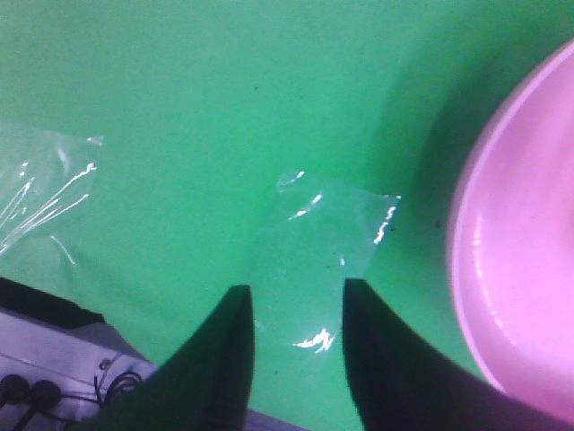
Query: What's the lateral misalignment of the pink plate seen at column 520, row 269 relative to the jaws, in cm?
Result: right 11
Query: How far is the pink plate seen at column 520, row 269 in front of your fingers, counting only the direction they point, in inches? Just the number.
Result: 4
